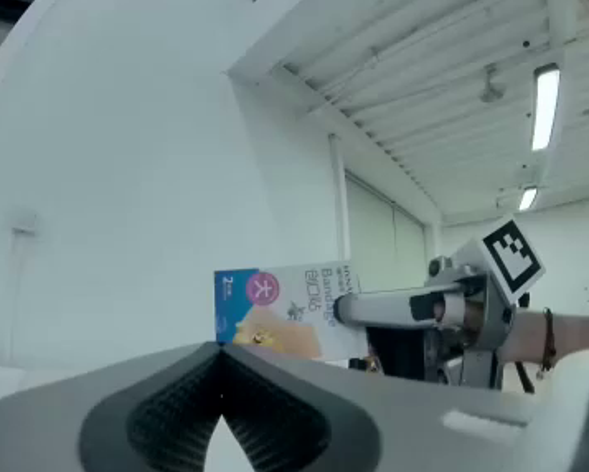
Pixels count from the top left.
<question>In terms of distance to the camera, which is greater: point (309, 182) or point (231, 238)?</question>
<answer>Point (309, 182).</answer>
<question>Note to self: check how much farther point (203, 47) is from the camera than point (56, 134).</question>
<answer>My estimate is 58.1 cm.</answer>
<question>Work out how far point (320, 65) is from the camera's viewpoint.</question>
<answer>I'd estimate 157.5 cm.</answer>
